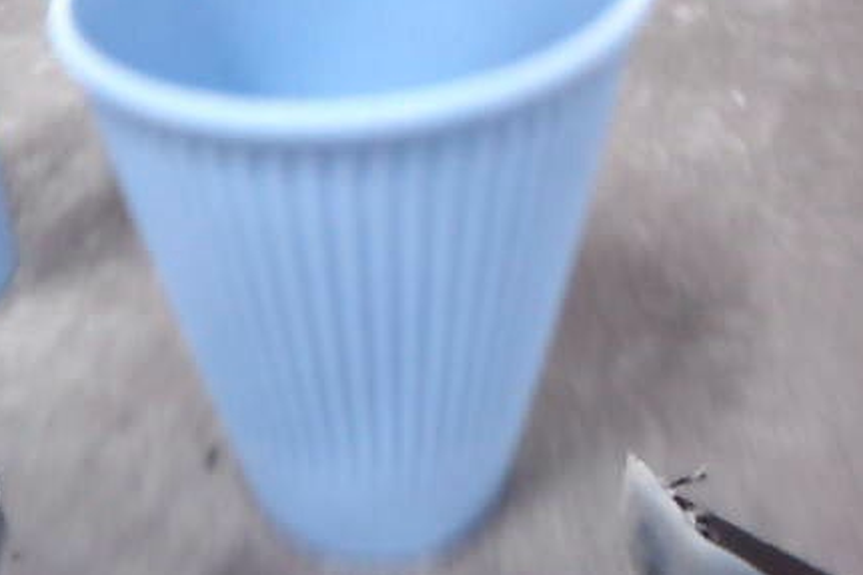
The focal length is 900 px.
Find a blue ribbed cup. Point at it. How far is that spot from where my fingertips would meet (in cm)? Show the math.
Where the fingertips would meet: pixel (323, 501), depth ≈ 13.4 cm
Blue ribbed cup: pixel (345, 69), depth ≈ 17.4 cm
Forward = object depth - fingertip depth = 17.4 - 13.4 = 4.0 cm
Right of the fingertips ≈ 0.4 cm
Down from the fingertips ≈ -7.6 cm
Distance = √(forward² + right² + down²) = √(4.0² + 0.4² + (-7.6)²) = 8.6 cm
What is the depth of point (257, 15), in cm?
16.3
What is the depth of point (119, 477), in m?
0.200
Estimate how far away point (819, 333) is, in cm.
21.4
